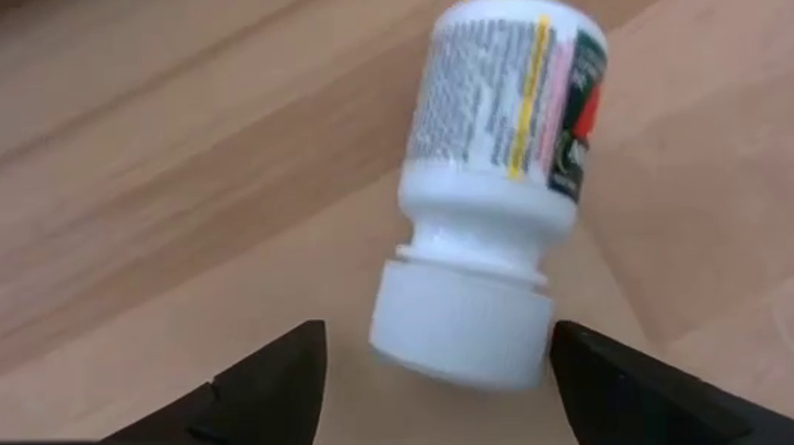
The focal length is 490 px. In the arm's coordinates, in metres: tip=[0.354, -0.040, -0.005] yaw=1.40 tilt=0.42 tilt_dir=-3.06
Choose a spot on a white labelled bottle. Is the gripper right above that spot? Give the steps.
White labelled bottle: pixel (501, 148)
Going straight down, the gripper lands at: (444, 339)
Offset right in the picture ≈ 0.009 m
Offset up in the picture ≈ 0.035 m
Picture right, in the arm's axes = (cos(yaw), sin(yaw)) = (cos(1.40), sin(1.40)) = (0.170, 0.985)
Picture up, in the arm's axes = (-sin(yaw), cos(yaw)) = (-0.985, 0.170)
Move = offset right * picture right + offset up * picture up = 0.009 * (0.170, 0.985) + 0.035 * (-0.985, 0.170) = (-0.033, 0.015) m
Target = tip + move = (0.354, -0.040) + (-0.033, 0.015) = (0.321, -0.025) m
Distance to move = sqrt((-0.033)^2 + 0.015^2) = 0.036 m
Lined up (within 0.02 m)? 0.036 >= 0.02, so no
